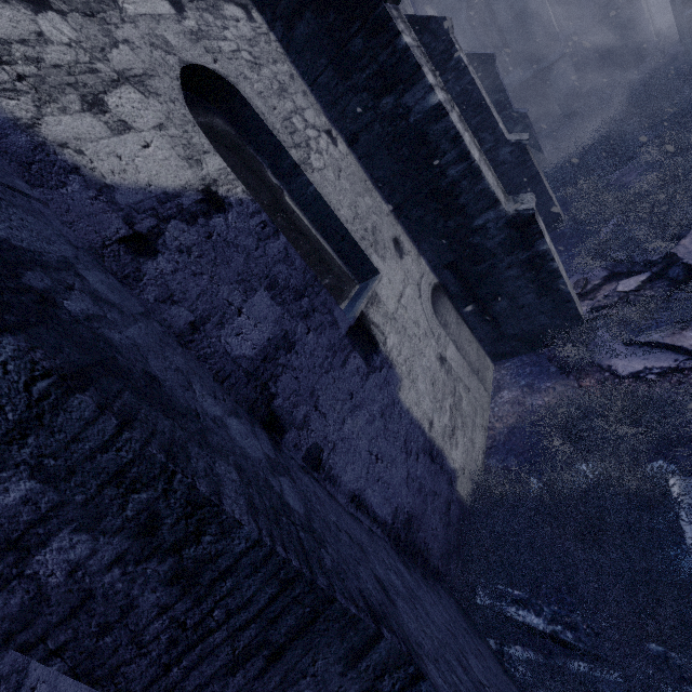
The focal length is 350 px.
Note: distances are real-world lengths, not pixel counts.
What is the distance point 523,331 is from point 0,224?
232 inches

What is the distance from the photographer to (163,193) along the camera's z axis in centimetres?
243

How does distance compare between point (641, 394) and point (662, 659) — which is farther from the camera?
point (641, 394)

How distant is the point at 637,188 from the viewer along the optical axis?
6641 mm

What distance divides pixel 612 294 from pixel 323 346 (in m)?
4.77

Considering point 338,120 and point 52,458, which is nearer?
point 52,458

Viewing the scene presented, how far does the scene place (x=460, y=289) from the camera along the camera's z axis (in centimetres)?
544

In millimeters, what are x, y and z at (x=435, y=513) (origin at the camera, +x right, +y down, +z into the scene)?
(919, 1722, 3566)

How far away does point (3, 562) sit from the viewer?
2.89 feet

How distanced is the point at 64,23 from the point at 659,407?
6059 millimetres

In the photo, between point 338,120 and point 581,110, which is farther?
point 581,110

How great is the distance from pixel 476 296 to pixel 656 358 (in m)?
2.30

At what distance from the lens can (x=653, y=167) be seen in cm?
707

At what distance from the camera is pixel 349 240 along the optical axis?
13.4 feet

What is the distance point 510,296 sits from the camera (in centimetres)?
521

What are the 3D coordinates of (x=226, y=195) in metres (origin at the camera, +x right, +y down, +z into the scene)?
(-0.98, -1.24, 2.84)

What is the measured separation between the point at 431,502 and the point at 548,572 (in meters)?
1.15

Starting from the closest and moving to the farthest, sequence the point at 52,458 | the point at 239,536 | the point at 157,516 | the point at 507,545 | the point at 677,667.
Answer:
the point at 52,458
the point at 157,516
the point at 239,536
the point at 677,667
the point at 507,545

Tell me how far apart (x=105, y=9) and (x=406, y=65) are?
2872 millimetres

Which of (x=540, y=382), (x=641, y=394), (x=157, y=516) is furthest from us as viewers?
(x=540, y=382)

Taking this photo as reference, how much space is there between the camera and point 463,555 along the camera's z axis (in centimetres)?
368

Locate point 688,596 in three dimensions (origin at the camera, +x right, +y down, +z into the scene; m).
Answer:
(2.38, 1.74, 2.40)

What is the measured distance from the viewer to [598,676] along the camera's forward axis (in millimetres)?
2508
